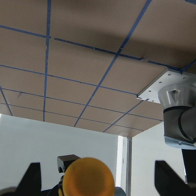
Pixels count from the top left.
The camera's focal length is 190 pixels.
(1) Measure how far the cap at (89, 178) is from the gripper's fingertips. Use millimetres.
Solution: ~20 mm
